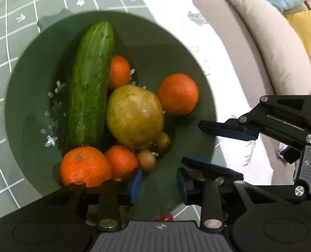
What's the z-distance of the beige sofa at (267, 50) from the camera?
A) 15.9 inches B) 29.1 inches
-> A
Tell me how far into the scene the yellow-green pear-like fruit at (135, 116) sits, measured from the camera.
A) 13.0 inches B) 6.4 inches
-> B
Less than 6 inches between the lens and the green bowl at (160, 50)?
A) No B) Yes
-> A
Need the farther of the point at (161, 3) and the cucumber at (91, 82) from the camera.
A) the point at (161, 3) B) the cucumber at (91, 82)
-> A
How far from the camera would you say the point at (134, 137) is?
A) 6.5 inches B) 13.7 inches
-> A
